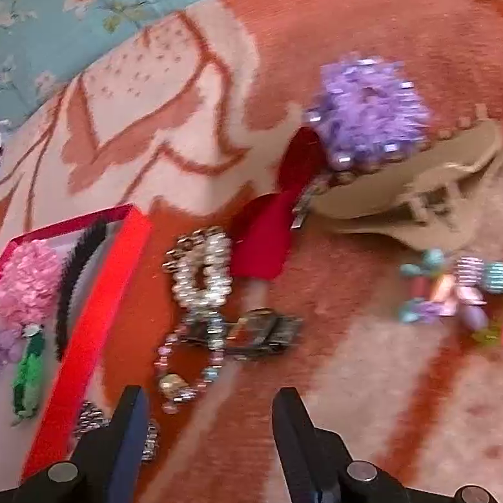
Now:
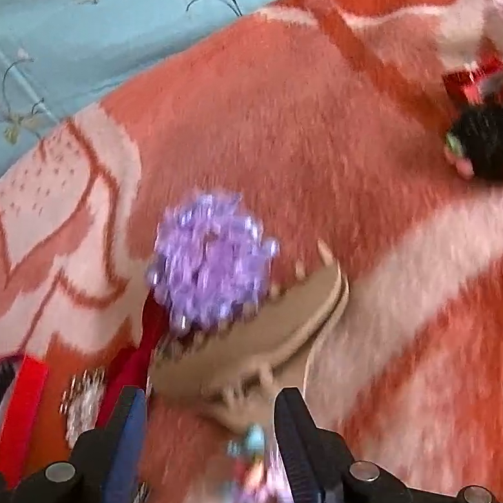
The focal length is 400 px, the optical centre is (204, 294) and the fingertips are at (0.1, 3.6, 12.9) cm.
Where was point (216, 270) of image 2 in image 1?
[382, 114]
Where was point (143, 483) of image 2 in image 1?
[291, 320]
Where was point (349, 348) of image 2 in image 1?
out of view
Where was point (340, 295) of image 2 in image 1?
[501, 146]
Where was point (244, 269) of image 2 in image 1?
[408, 118]
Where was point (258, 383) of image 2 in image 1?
[444, 200]
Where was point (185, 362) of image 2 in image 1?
[360, 182]
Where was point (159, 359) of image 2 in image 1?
[324, 187]
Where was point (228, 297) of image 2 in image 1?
[394, 138]
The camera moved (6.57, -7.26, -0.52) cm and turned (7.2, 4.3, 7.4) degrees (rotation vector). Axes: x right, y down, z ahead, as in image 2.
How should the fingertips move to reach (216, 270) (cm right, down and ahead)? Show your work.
Same point in image 1: (382, 114)
Lens distortion: too large to triangulate
Depth by eye ≈ 21.1 cm
Right of the camera = (x − centre x) × depth / focal length = (216 − 204) × 21.1 / 400 = 0.6 cm
Down from the camera = (y − centre y) × depth / focal length = (270 − 294) × 21.1 / 400 = -1.3 cm
Offset = (right, down, depth) − fingertips = (0.6, -1.3, 21.1) − (0.1, 3.6, 12.9) = (0.5, -4.9, 8.2) cm
Between the fingers? no
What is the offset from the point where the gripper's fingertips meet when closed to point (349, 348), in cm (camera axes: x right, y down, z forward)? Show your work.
Same point in image 1: out of view, so can't triangulate
Depth by eye ≈ 16.9 cm
Right of the camera ≈ 6.5 cm
Down from the camera ≈ 2.4 cm
Offset = (right, down, depth) − fingertips = (6.5, 2.4, 16.9) − (0.1, 3.6, 12.9) = (6.4, -1.2, 4.0) cm
Between the fingers? no
